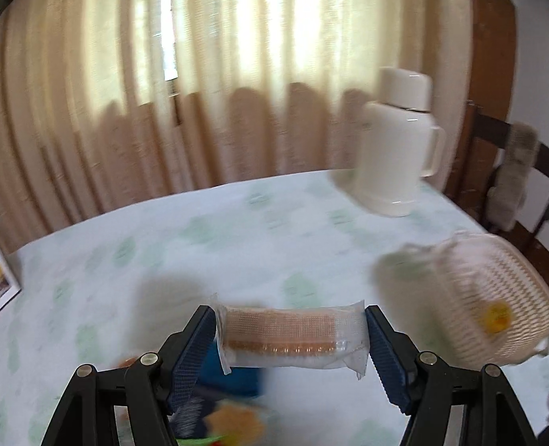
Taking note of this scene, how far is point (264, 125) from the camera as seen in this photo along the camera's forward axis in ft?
2.776

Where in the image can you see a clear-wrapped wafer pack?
[292, 339]

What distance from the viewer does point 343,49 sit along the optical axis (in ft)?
2.232

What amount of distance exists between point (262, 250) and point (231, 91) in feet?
2.166

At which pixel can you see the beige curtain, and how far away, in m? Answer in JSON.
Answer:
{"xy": [210, 73], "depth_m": 0.601}

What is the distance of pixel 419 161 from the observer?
338 millimetres

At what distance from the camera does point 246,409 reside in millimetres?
157

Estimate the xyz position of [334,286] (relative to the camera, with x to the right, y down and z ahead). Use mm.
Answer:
(71, 75, 278)

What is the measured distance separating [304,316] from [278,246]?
0.230m

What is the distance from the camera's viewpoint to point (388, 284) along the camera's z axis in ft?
0.900

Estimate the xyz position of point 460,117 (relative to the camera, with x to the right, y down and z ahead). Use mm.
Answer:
(921, -567, 897)

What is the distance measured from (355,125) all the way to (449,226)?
72.5cm

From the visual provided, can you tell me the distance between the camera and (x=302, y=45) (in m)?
0.716

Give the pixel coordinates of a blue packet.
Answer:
(234, 377)

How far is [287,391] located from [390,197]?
1.072ft

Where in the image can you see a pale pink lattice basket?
(502,285)

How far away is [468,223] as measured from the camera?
0.371 metres

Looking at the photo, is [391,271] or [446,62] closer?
[391,271]

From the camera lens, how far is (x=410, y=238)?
1.120 ft

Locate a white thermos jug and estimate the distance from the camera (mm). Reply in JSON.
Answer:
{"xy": [396, 149], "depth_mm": 328}

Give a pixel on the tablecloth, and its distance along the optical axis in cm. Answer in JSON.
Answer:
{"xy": [194, 245], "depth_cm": 34.5}
